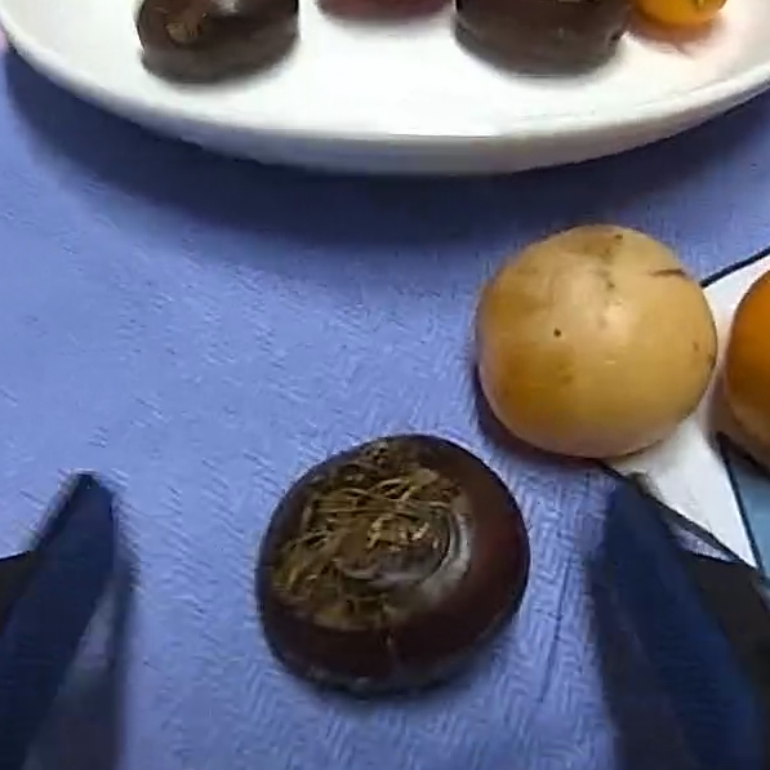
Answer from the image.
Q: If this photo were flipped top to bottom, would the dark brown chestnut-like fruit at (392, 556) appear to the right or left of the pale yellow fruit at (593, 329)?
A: left
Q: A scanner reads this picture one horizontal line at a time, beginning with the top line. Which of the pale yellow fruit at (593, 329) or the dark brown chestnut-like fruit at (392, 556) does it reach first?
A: the pale yellow fruit
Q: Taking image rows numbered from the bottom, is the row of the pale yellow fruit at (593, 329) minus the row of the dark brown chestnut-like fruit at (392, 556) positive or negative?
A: positive
